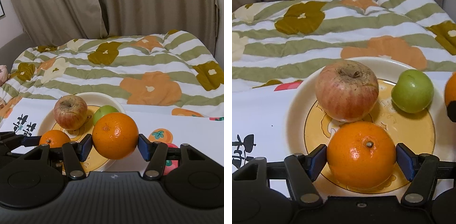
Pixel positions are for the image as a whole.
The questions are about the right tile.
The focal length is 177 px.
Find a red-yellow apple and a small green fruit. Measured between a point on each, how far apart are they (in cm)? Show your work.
Red-yellow apple: at (346, 90), depth ≈ 17.1 cm
Small green fruit: at (413, 90), depth ≈ 19.7 cm
Difference in the image plane ≈ 7.4 cm
Depth difference = 19.7 - 17.1 = 2.6 cm
Total distance = sqrt(difference in the image plane^2 + depth difference^2) = sqrt(7.4^2 + 2.6^2) = 7.8 cm
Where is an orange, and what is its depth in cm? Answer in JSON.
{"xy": [361, 153], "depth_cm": 12.8}
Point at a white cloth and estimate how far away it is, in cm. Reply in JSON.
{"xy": [246, 114], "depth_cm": 23.1}
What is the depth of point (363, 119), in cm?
22.1
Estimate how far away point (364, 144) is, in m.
0.13
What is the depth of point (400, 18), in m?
0.67
